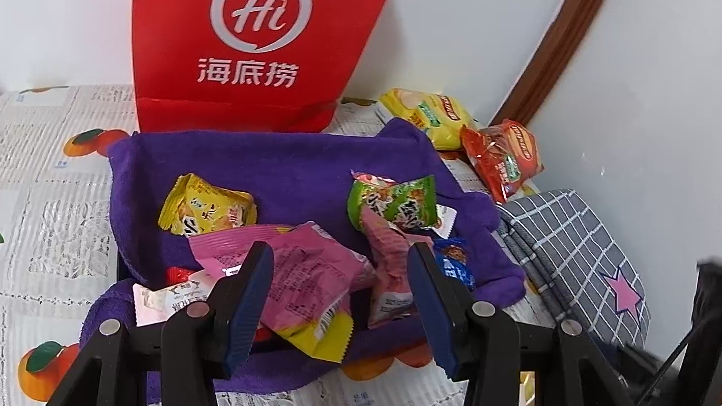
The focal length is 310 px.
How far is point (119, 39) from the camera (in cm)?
29.4
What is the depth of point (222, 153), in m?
0.279
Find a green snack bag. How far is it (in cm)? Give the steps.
Position in the image: (406, 205)
Endpoints: (347, 201), (435, 201)
Size in pixels = 435 - 347 = 88 px
Physical size ≈ 8.3 cm
Distance from the camera = focal length × physical size / size in pixels = 310 × 8.3 / 88 = 29.2 cm
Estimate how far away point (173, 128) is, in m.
0.294
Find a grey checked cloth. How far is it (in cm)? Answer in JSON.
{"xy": [584, 278], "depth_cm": 30.1}
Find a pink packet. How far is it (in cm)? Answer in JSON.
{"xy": [392, 299], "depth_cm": 21.0}
